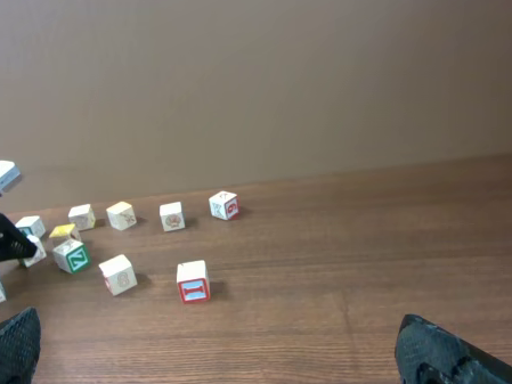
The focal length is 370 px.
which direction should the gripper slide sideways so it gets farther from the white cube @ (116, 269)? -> right
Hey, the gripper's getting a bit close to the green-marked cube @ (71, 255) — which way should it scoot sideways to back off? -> right
